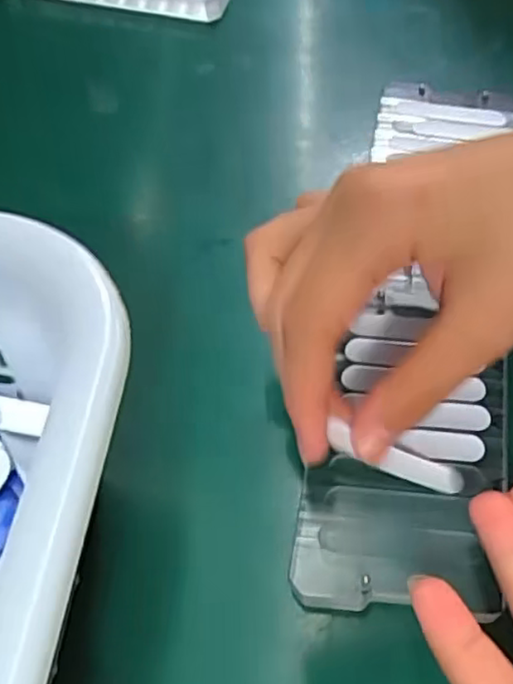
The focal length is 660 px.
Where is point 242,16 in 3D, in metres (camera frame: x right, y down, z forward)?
(0.000, -0.170, 0.388)

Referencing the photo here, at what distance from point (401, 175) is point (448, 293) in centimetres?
3.4

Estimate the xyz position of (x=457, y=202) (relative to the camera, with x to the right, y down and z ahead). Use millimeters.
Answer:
(56, -36, 175)

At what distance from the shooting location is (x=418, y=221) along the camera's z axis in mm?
176

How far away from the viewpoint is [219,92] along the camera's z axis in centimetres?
36.4

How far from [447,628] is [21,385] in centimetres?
15.2

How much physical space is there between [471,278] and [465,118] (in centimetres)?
16.0

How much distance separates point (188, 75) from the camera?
0.367 meters

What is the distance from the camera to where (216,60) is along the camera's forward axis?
0.370m

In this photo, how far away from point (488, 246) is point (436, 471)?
7.7 centimetres

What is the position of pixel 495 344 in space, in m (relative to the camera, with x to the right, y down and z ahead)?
(0.071, 0.001, 0.184)

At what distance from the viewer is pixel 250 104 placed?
14.45 inches

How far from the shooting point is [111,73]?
384 mm

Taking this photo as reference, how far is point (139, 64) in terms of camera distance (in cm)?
37.8

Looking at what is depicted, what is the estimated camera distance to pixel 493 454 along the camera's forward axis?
213mm

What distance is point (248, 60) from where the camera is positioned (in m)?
0.367
